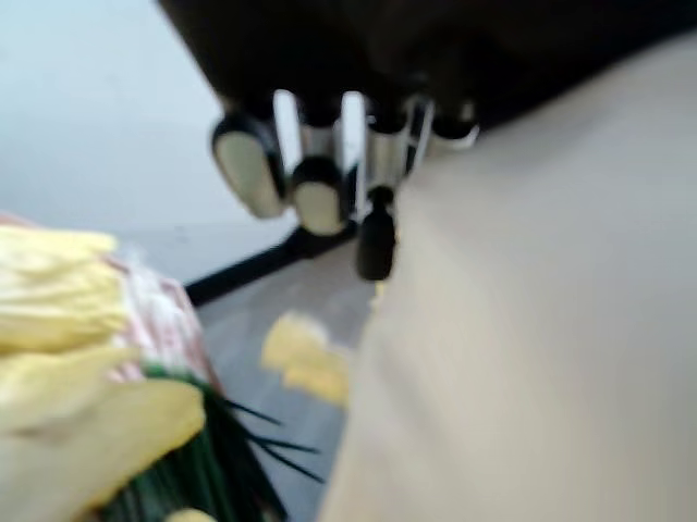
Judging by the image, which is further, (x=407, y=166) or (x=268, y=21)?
(x=407, y=166)

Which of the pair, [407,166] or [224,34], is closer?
[224,34]

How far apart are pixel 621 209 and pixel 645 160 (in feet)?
0.144

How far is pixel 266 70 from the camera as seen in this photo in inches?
2.78

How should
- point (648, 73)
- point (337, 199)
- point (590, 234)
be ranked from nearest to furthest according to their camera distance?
point (648, 73) → point (590, 234) → point (337, 199)

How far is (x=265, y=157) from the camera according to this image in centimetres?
8.7

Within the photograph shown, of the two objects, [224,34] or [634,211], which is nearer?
[224,34]

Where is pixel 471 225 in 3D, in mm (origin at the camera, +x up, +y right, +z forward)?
(11, 27, 79)

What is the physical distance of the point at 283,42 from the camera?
2.53 inches

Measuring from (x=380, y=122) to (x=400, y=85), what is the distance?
0.023 meters

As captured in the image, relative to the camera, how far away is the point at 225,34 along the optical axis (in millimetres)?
62

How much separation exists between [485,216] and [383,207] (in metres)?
0.042

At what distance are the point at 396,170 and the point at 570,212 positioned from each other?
0.057 meters

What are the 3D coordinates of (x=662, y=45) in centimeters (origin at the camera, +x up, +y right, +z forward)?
(3.0, 4.0, 4.3)

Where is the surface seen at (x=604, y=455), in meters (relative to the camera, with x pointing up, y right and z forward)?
(-0.055, 0.074, 0.098)

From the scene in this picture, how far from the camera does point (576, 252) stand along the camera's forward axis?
0.070 meters

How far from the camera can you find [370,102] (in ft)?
0.248

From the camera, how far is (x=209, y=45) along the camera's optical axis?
0.207 feet

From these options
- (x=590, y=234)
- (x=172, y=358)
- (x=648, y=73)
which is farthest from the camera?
(x=172, y=358)

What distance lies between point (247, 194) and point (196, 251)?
1.848 ft

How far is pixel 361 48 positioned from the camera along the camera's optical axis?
0.204 ft

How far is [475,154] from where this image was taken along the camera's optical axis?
7.0 centimetres
